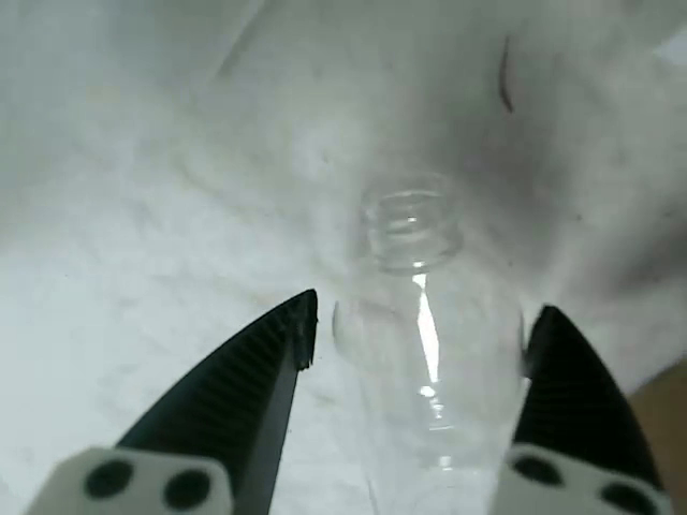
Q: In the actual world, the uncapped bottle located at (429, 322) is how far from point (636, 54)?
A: Approximately 80 millimeters.
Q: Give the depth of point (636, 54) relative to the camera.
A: Approximately 101 millimeters.
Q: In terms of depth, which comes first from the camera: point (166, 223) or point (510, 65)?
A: Point (510, 65).
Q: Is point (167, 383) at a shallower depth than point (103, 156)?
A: No.
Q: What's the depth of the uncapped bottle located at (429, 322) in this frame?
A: Approximately 138 millimeters.
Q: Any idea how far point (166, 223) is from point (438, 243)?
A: Approximately 76 millimeters.
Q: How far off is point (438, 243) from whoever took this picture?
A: Approximately 128 millimeters.
